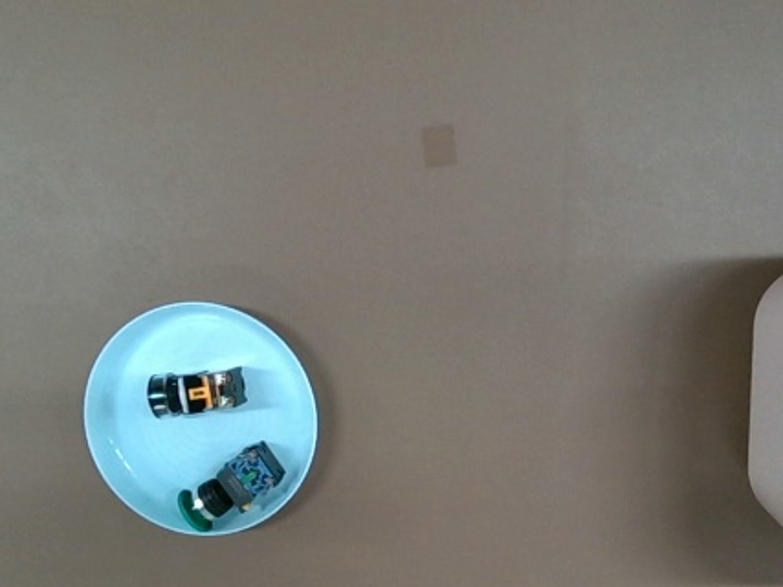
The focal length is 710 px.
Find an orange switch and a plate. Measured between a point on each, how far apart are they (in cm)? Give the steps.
Orange switch: pixel (198, 391), depth ≈ 52.9 cm
Plate: pixel (123, 450), depth ≈ 57.3 cm
Gap across the image ≈ 8.8 cm
Depth gap = 57.3 − 52.9 = 4.4 cm
Total distance = √(gap across the image² + depth gap²) = √(8.8² + 4.4²) = 9.8 cm
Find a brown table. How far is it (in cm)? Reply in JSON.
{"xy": [452, 301], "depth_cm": 54.4}
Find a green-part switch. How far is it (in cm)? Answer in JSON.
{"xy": [233, 487], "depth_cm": 54.4}
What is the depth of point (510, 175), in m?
0.526
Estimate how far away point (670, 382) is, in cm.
54.1
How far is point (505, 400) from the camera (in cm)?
55.2
